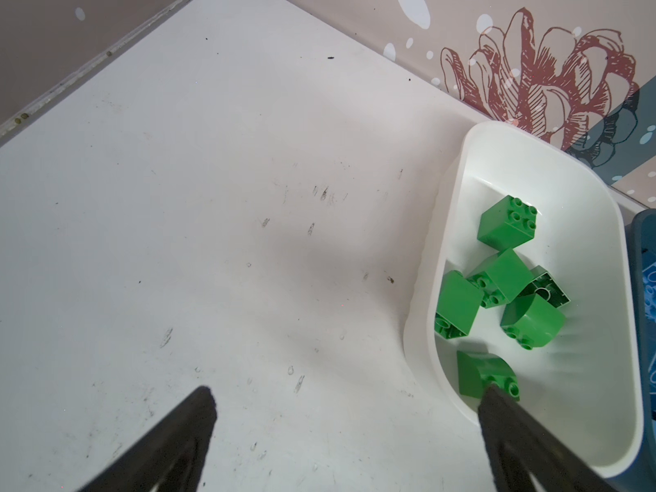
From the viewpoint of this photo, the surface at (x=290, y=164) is eleven inches away.
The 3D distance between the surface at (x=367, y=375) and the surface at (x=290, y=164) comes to seven inches.
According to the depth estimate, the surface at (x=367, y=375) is nine inches from the camera.
